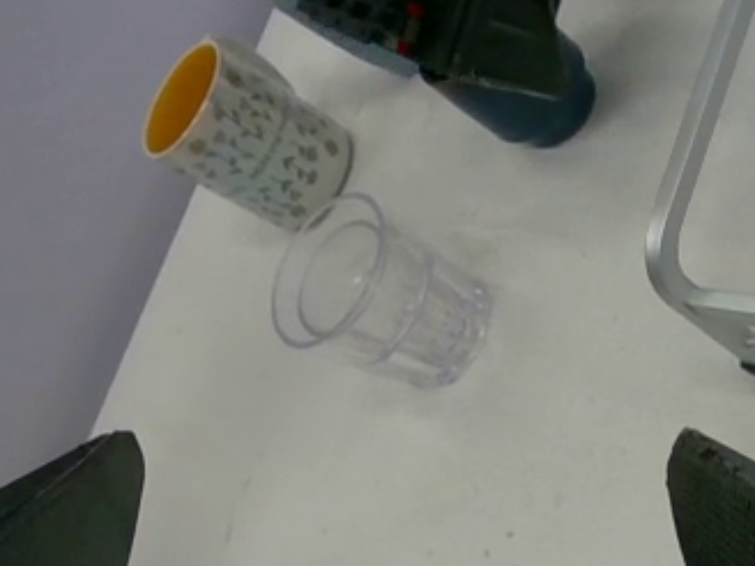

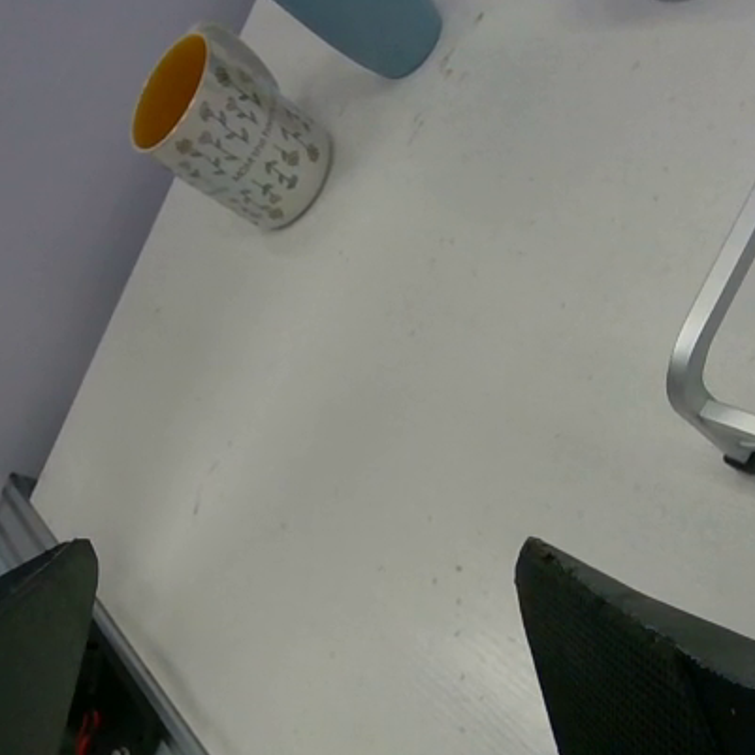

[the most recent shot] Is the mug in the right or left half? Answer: Left.
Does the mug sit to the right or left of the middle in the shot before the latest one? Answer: Left.
